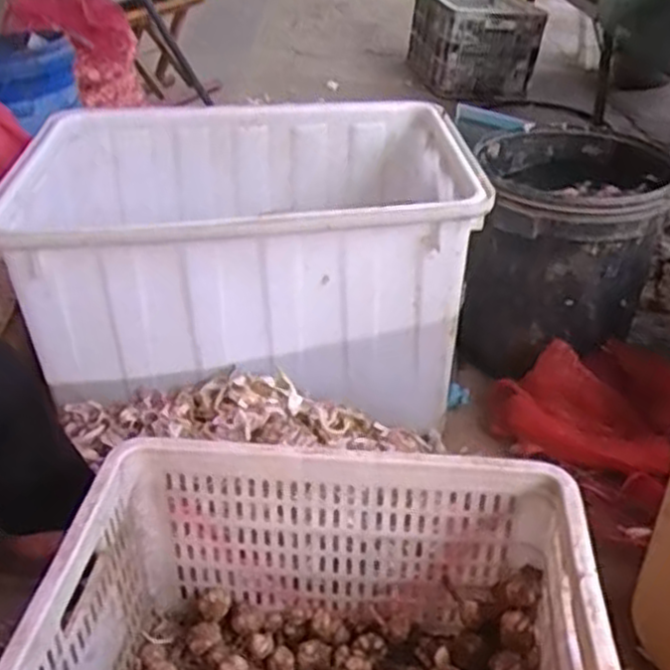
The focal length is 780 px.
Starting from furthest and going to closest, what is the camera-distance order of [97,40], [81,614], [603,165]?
1. [97,40]
2. [603,165]
3. [81,614]

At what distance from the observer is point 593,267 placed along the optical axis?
131.7 cm

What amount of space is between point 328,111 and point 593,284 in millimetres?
608

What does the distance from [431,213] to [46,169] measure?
0.667 metres

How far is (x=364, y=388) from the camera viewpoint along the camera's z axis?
1265 millimetres

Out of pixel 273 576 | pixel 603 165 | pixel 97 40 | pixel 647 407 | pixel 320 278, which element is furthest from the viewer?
pixel 97 40

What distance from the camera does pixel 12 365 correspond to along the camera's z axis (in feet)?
2.630

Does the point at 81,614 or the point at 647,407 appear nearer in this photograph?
the point at 81,614

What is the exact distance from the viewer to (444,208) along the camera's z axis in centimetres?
111.4

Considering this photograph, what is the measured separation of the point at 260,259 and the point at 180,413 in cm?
26.8

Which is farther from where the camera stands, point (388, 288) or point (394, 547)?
point (388, 288)

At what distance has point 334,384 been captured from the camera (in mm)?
1251

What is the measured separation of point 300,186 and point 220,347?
21.78 inches

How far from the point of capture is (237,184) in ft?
5.217

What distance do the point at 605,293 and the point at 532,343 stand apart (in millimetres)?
159

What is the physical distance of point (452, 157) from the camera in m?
1.287

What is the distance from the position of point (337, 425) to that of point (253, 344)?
0.176 metres

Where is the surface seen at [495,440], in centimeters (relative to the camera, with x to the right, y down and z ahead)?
(28.2, 18.6, 138.1)

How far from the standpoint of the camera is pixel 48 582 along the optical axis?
72.6 centimetres

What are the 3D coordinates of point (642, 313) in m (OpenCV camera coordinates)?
(0.669, -0.046, 1.716)

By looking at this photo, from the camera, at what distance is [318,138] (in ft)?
5.151

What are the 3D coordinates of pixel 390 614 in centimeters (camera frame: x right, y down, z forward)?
(6.9, 35.3, 98.7)

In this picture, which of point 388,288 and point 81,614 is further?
point 388,288
